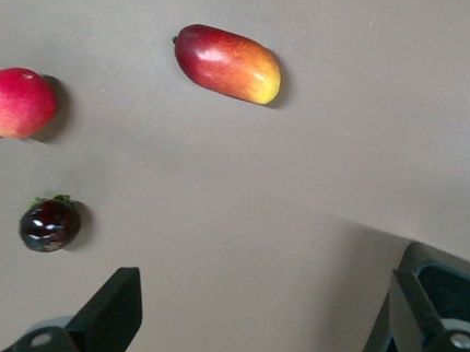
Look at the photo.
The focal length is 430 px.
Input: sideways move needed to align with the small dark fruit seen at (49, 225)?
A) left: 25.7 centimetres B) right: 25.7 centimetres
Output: A
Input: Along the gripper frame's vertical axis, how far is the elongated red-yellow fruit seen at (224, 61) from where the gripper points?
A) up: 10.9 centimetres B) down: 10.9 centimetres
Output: A
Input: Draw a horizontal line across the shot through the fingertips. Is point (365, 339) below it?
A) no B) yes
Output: B
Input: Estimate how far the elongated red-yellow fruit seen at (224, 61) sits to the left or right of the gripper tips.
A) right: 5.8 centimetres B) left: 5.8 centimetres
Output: B
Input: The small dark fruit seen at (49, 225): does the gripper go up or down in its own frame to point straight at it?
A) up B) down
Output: B
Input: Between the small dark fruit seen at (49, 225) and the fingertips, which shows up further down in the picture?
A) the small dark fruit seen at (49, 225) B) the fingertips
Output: B
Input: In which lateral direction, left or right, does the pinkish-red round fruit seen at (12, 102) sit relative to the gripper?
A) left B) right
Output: A
